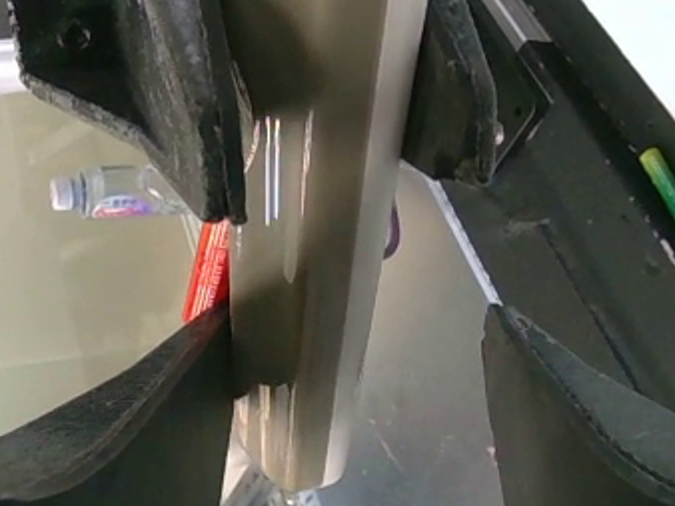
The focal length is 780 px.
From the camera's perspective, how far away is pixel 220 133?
0.084m

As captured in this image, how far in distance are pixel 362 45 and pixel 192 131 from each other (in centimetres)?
2.1

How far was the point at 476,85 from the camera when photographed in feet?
0.293

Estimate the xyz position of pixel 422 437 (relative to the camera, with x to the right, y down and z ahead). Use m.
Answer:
(0.062, 0.134, 0.572)

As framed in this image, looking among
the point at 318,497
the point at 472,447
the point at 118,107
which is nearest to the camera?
the point at 118,107

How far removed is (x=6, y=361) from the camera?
5.505ft

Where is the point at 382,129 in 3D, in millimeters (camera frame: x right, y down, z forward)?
(6, -15, 96)

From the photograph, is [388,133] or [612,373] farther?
[612,373]

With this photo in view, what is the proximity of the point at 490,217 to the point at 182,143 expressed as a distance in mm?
406

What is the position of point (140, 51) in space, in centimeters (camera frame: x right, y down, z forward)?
(-2.9, -2.9, 11.4)

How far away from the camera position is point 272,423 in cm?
13.8

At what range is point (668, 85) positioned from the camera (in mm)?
364

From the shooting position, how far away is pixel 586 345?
0.417m

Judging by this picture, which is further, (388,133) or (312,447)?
(312,447)

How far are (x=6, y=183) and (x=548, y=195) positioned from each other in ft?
4.826

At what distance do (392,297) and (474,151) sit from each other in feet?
1.654

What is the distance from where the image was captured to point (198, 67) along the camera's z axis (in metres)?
0.084

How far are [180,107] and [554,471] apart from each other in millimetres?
60

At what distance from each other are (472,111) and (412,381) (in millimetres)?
504

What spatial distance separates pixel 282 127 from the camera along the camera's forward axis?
99mm

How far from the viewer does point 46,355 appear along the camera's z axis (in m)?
1.710

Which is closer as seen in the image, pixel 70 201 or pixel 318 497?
pixel 318 497

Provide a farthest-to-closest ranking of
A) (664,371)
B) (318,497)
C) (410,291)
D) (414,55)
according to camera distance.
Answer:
(318,497) → (410,291) → (664,371) → (414,55)
